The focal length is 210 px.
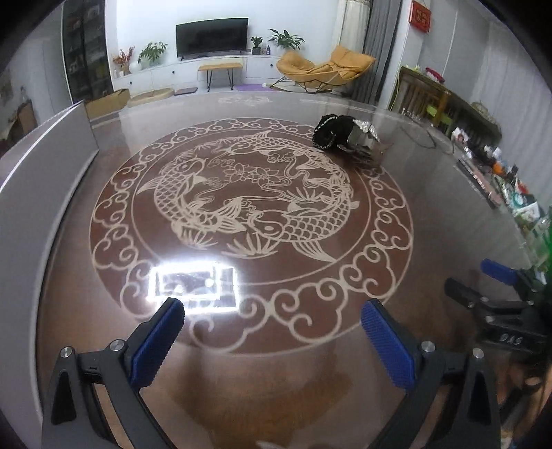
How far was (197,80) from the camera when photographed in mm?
1951

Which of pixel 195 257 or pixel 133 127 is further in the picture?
pixel 133 127

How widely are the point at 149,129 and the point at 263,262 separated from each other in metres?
0.32

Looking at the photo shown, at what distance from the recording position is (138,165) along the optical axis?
226 millimetres

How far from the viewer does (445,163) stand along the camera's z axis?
32.6 cm

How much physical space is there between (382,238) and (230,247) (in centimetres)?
13.9

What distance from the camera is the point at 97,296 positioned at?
0.13m

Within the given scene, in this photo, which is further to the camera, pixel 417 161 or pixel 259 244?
pixel 417 161

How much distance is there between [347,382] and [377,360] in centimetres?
2.8

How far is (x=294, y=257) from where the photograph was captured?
6.52 inches

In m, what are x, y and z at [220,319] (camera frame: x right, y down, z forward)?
(-0.033, 0.053, 0.133)

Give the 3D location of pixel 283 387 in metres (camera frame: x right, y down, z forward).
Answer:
(0.008, 0.092, 0.109)

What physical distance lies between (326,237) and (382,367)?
0.12 meters

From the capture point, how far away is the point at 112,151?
0.828 feet

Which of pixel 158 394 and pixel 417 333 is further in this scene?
pixel 417 333

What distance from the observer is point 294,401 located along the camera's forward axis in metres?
0.10

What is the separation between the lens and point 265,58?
186.5 centimetres
